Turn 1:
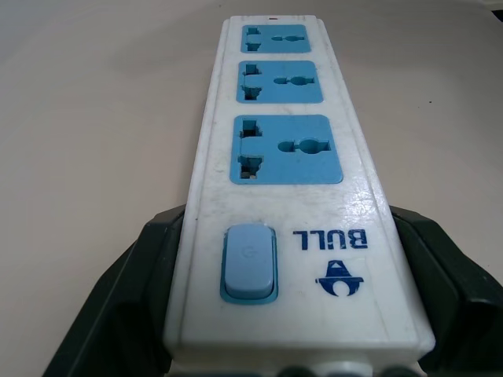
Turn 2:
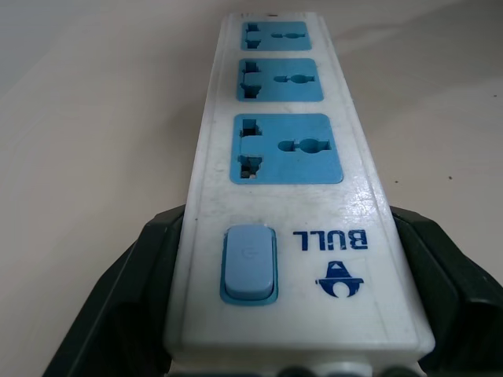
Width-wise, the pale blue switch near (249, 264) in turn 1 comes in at 1.3 cm.
